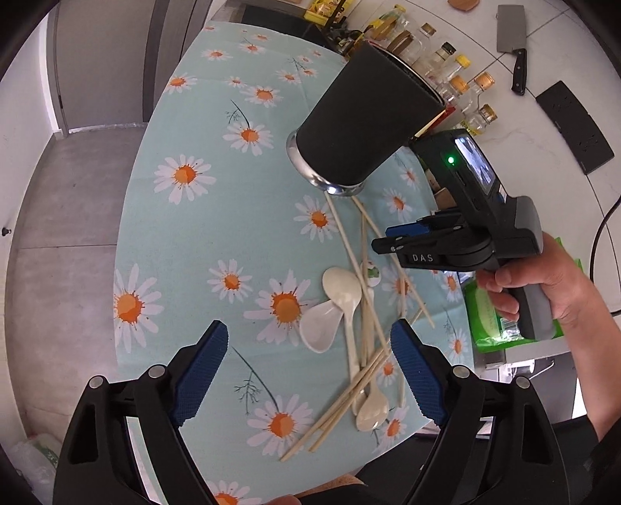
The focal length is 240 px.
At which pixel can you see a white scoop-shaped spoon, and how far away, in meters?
[320,329], 0.204 meters

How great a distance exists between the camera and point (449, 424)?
4.8 centimetres

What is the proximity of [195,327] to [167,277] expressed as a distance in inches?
1.80

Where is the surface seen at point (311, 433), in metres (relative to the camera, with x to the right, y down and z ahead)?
(-0.001, 0.156, 0.176)

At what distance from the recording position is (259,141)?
0.259 metres

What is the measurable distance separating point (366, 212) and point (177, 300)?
242mm

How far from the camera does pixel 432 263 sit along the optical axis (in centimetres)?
17.1

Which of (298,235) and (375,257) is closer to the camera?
(298,235)

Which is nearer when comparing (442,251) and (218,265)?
(442,251)

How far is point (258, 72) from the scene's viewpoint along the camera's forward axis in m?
0.314

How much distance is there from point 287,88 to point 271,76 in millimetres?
44

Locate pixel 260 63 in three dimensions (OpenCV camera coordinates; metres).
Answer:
(-0.096, -0.366, 0.329)

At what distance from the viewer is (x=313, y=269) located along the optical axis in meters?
0.236

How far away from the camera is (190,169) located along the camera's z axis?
0.206 m

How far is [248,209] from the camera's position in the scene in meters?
0.223

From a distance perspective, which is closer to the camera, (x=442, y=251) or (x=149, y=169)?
(x=442, y=251)

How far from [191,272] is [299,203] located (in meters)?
0.134

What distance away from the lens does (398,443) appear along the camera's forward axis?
8.24 inches
